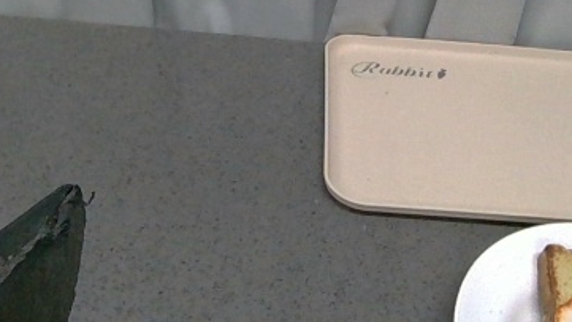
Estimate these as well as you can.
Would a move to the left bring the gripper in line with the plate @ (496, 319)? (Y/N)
N
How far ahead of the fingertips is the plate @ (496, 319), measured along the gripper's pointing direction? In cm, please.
18.8
